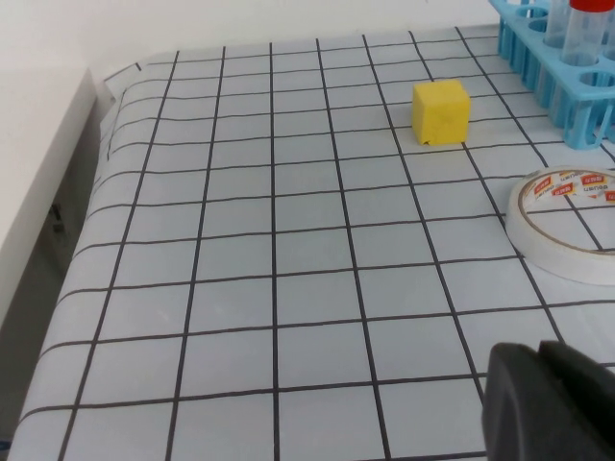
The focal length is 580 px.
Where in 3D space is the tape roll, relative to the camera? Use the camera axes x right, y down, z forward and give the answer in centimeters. (14.3, 1.3, 33.6)
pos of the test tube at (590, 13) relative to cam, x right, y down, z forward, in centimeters (19.7, -15.7, 41.3)
